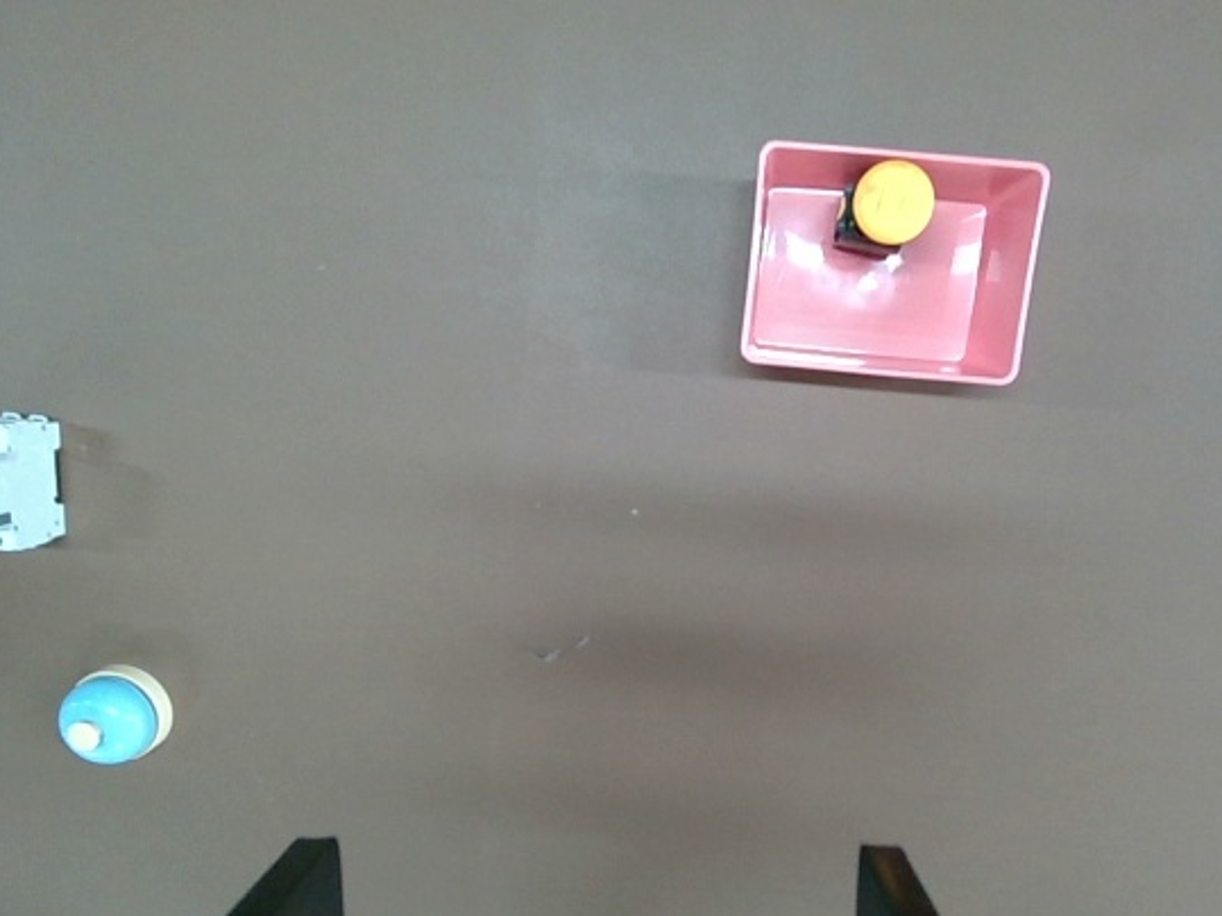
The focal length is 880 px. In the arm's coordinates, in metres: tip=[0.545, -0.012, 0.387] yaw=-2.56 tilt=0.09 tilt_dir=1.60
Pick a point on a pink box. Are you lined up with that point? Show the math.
Pink box: at (876, 359)
Going straight down, the gripper lands at: (673, 519)
Gap right in the picture ≈ 0.122 m
Gap up in the picture ≈ 0.097 m
Picture right, in the arm's axes = (cos(yaw), sin(yaw)) = (cos(-2.56), sin(-2.56)) = (-0.836, -0.549)
Picture up, in the arm's axes = (-sin(yaw), cos(yaw)) = (0.549, -0.836)
Move = gap right · picture right + gap up · picture up = 0.122 · (-0.836, -0.549) + 0.097 · (0.549, -0.836) = (-0.049, -0.148) m
Goal = tip + move = (0.545, -0.012) + (-0.049, -0.148) = (0.496, -0.160) m
Distance to move = √((-0.049)² + (-0.148)²) = 0.156 m
Lined up (within 0.02 m)? 0.156 ≥ 0.02, so no
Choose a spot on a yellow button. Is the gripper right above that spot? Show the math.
Yellow button: at (892, 200)
Going straight down, the gripper lands at: (673, 519)
Gap right in the picture ≈ 0.112 m
Gap up in the picture ≈ 0.173 m
Picture right, in the arm's axes = (cos(yaw), sin(yaw)) = (cos(-2.56), sin(-2.56)) = (-0.836, -0.549)
Picture up, in the arm's axes = (-sin(yaw), cos(yaw)) = (0.549, -0.836)
Move = gap right · picture right + gap up · picture up = 0.112 · (-0.836, -0.549) + 0.173 · (0.549, -0.836) = (0.001, -0.206) m
Goal = tip + move = (0.545, -0.012) + (0.001, -0.206) = (0.546, -0.218) m
Distance to move = √(0.001² + (-0.206)²) = 0.206 m
Lined up (within 0.02 m)? 0.206 ≥ 0.02, so no
